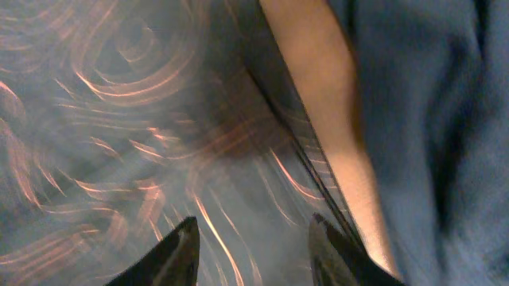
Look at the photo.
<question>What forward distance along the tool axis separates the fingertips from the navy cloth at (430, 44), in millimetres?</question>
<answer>70mm.</answer>
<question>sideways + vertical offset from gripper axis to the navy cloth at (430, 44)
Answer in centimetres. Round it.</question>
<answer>Right by 9cm / up by 6cm.</answer>
